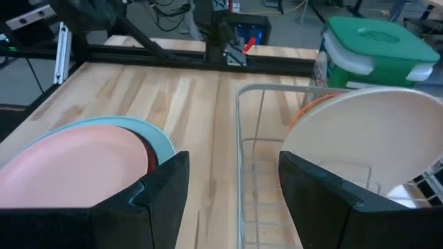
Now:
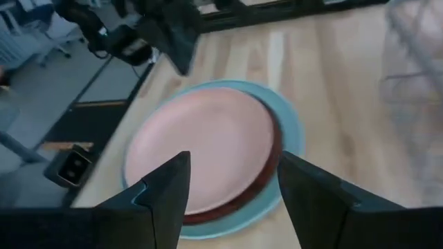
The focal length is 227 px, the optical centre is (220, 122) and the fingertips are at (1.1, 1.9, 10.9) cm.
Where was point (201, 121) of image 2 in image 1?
[91, 155]
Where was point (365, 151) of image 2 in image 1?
[224, 195]
